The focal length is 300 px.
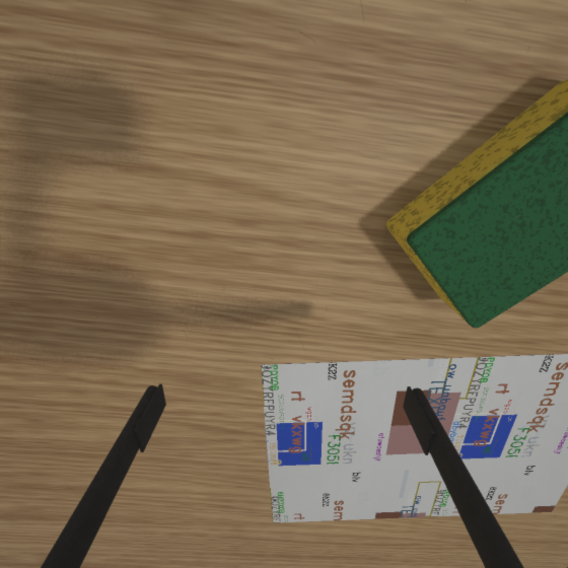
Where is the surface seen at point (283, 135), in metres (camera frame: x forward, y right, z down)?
(0.162, 0.000, -0.081)

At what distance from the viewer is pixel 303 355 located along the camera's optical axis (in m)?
0.224

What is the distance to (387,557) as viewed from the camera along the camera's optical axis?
13.70 inches

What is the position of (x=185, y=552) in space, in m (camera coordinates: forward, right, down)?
(0.335, -0.111, 0.302)

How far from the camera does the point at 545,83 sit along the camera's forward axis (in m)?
0.154

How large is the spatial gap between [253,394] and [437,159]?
207 mm

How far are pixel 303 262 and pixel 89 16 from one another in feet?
0.529

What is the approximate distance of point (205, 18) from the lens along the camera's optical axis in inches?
5.53

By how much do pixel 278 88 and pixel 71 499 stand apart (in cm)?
39.8

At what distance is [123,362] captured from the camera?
0.732 feet

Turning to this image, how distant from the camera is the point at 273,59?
147 mm

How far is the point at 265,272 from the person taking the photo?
0.639 feet

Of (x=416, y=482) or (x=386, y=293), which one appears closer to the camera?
(x=386, y=293)

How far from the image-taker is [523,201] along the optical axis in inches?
5.54

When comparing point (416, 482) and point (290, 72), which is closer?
point (290, 72)

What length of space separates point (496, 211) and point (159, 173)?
17.7cm

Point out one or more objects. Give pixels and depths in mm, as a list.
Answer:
- sponge (496, 216): 144 mm

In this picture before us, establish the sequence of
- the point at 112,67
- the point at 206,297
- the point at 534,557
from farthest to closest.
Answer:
the point at 534,557
the point at 206,297
the point at 112,67
